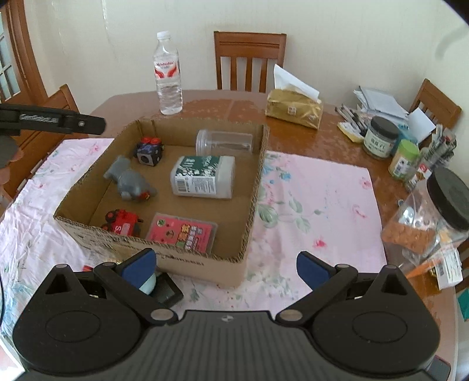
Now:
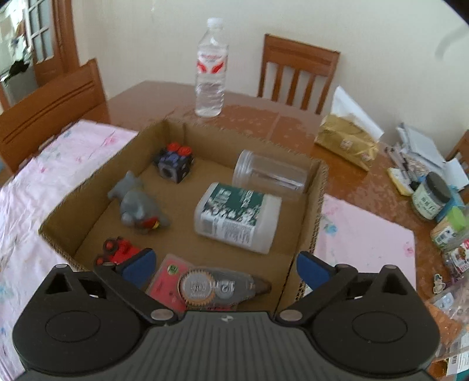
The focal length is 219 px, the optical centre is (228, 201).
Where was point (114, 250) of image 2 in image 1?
[114, 218]
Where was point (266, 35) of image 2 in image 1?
[215, 32]
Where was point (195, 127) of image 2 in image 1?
[162, 121]
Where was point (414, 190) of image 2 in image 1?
[364, 135]
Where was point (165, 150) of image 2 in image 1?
[140, 143]
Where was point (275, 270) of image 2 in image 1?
[240, 209]
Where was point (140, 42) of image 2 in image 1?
[101, 61]
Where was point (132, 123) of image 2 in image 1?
[110, 132]
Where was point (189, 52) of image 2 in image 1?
[147, 64]
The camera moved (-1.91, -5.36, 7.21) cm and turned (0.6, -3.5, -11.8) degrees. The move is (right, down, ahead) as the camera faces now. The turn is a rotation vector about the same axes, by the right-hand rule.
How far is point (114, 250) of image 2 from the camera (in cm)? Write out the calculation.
In image 1: (114, 218)
Lens distortion: too large to triangulate
Depth ≈ 19.7 cm
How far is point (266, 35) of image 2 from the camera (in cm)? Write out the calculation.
In image 1: (215, 32)
Lens distortion: too large to triangulate
Depth ≈ 83.7 cm
